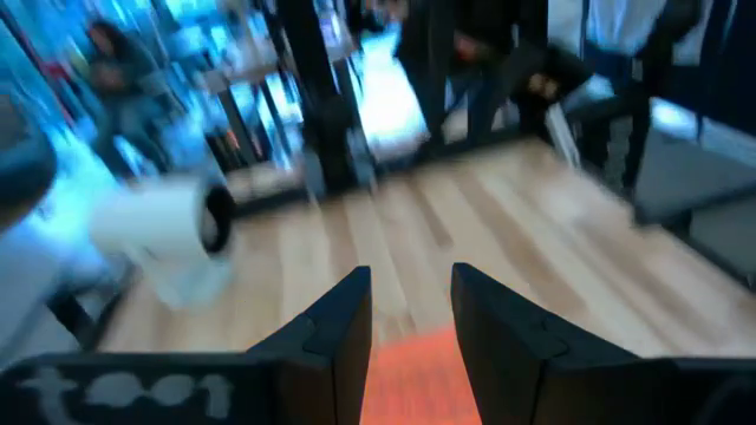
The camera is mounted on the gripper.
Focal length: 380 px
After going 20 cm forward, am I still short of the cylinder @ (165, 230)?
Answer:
yes
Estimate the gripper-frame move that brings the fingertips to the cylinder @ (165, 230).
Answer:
26.5 cm to the left / 11.4 cm down / 32.0 cm forward
